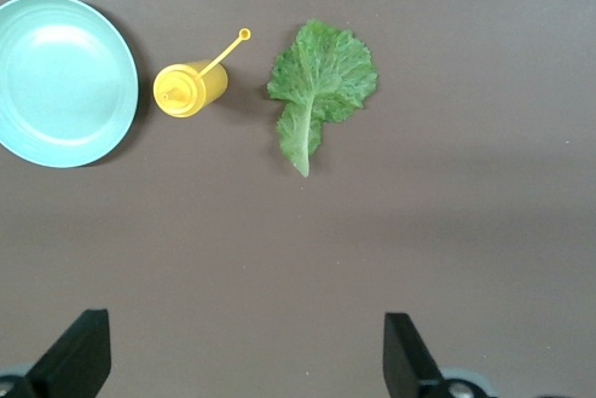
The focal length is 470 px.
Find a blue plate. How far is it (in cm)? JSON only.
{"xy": [52, 71], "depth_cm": 55.0}
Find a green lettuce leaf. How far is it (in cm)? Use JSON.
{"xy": [323, 78], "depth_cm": 53.0}
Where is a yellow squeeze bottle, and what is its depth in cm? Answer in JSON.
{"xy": [186, 87], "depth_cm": 40.4}
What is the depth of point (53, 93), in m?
0.56
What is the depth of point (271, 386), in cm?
64.6
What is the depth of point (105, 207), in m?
0.59
